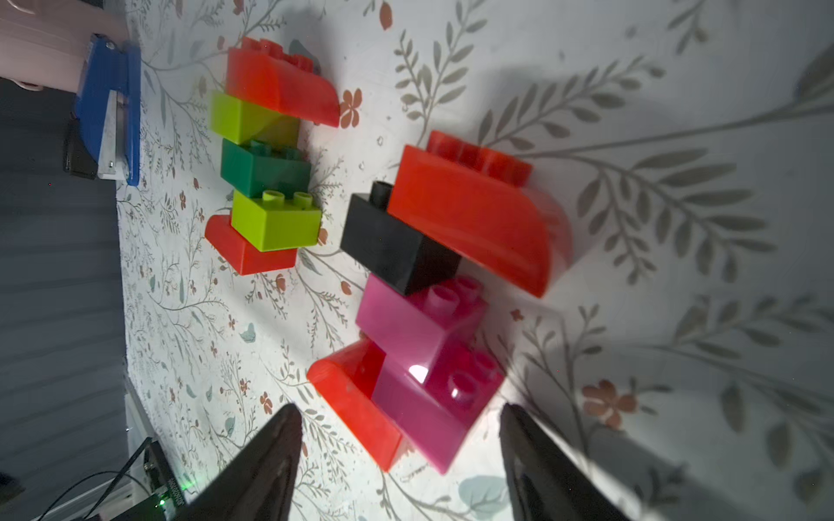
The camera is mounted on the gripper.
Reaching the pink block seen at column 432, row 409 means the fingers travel 1 cm right, 1 cm up and 0 cm back.
